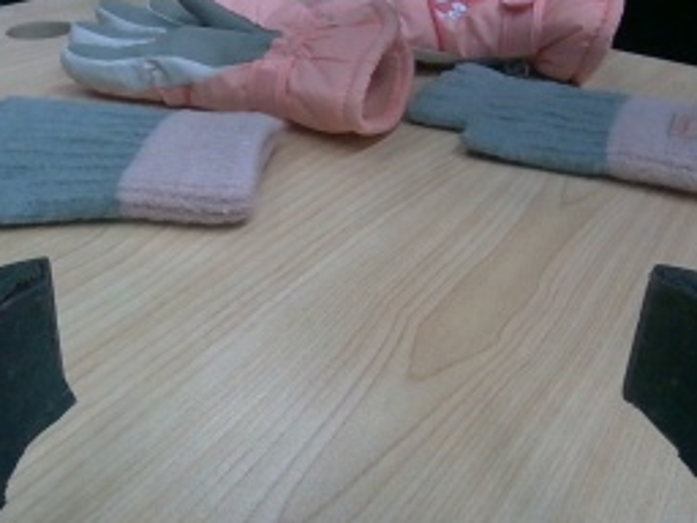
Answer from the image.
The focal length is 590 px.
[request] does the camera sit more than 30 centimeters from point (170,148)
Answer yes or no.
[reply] no
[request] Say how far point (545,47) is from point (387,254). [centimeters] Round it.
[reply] 21 centimeters
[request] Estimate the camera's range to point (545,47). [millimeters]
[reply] 364 millimeters
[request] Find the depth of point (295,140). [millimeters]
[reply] 298 millimeters
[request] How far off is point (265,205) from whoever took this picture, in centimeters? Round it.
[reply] 24 centimeters
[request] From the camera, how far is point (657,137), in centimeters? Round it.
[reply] 28 centimeters
